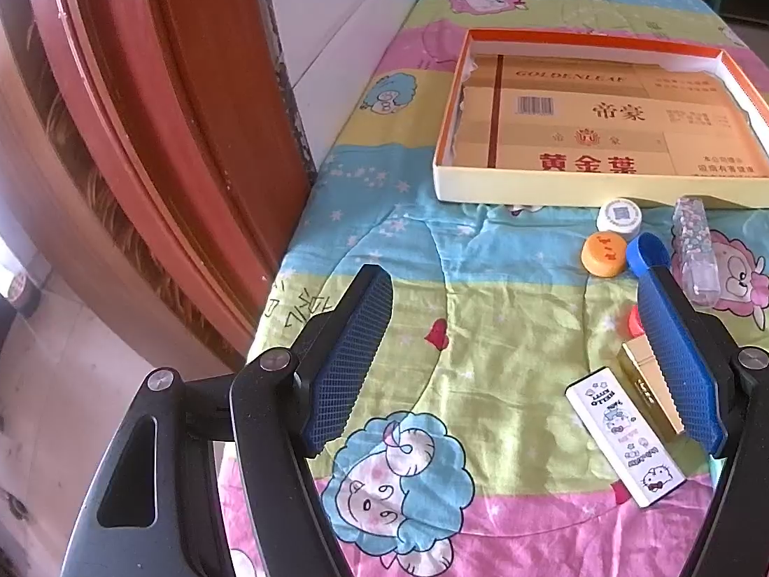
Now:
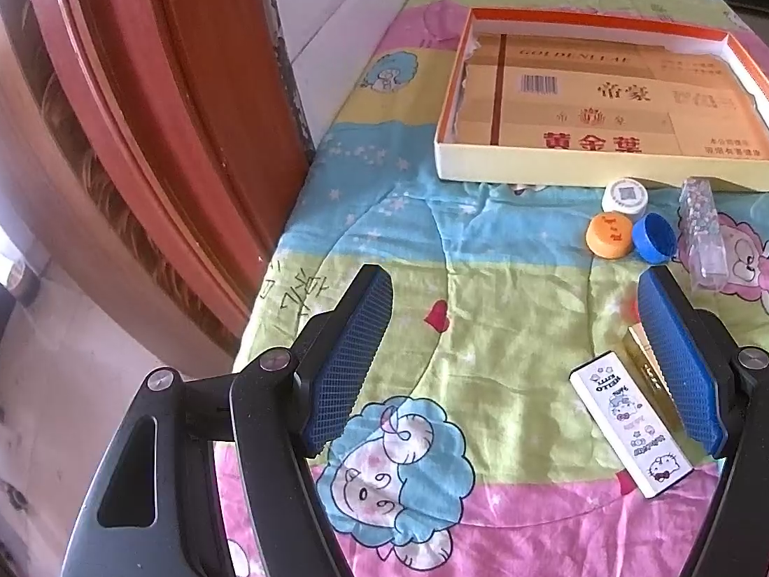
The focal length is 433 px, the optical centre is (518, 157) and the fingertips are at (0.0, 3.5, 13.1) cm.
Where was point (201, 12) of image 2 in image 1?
[205, 39]
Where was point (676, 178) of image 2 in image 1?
[670, 197]
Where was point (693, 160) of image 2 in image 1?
[686, 179]
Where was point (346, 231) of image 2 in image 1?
[347, 252]
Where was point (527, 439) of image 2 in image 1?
[524, 452]
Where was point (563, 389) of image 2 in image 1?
[559, 404]
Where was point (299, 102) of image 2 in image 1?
[301, 125]
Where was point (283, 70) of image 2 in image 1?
[284, 94]
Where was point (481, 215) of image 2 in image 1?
[479, 236]
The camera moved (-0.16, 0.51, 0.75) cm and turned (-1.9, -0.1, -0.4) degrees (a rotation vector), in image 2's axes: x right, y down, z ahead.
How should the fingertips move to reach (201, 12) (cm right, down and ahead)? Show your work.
Match in image 1: (205, 39)
Lens distortion: too large to triangulate
Depth by eye ~ 16.6 cm
Right of the camera ~ -16.0 cm
Down from the camera ~ -7.3 cm
Offset = (right, down, depth) - fingertips = (-16.0, -7.3, 16.6) - (0.0, 3.5, 13.1) = (-16.0, -10.8, 3.5) cm
Between the fingers? no
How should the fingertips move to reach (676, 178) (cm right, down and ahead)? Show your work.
Match in image 1: (670, 197)
Lens distortion: small
With the camera's turn undone = (670, 197) rotated by (1.9, 0.1, 0.4) degrees = (670, 184)
Disparity in x = 670 - 676 = -6 px, too small to triangulate
Depth by eye ~ 29.2 cm
Right of the camera ~ 11.2 cm
Down from the camera ~ 1.5 cm
Offset = (right, down, depth) - fingertips = (11.2, 1.5, 29.2) - (0.0, 3.5, 13.1) = (11.2, -2.0, 16.1) cm
Between the fingers? no
